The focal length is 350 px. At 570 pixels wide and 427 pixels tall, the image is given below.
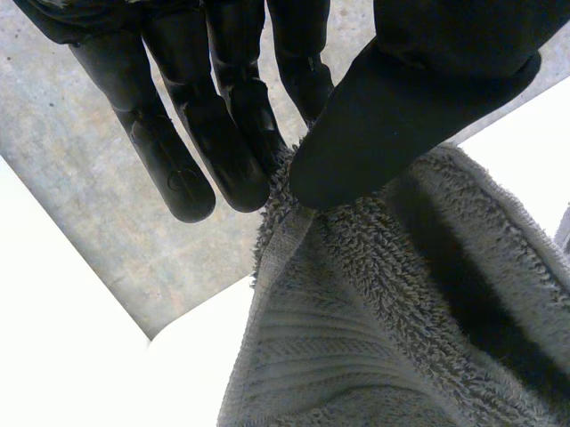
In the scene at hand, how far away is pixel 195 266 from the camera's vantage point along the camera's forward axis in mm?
720

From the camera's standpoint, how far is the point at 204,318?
66.3cm

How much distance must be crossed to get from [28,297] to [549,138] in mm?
848

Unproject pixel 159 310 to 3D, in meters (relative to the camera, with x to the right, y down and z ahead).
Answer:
(-0.263, 0.196, 0.727)

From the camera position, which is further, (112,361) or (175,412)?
(112,361)

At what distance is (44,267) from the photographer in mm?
555

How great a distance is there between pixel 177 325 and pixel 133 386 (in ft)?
0.49

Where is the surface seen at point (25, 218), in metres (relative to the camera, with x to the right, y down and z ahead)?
(-0.439, 0.003, 0.584)

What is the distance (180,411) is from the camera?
1.454 ft

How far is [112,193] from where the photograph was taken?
662 millimetres

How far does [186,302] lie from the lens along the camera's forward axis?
0.73 metres

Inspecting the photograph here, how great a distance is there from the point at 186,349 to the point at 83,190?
35.2cm

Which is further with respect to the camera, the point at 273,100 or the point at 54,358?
the point at 273,100

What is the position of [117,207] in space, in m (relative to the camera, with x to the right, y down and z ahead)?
(-0.324, -0.017, 0.669)

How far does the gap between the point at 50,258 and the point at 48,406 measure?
25.1 cm

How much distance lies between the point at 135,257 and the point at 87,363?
224 mm

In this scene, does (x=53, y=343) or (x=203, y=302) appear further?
(x=203, y=302)

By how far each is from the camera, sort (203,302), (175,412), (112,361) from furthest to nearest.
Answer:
(203,302) > (112,361) > (175,412)

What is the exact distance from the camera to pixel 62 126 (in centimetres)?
62.3

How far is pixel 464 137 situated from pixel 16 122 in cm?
87.4

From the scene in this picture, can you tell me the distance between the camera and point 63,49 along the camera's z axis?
59.9 centimetres

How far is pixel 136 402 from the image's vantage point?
0.53m

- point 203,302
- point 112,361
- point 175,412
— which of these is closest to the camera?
point 175,412
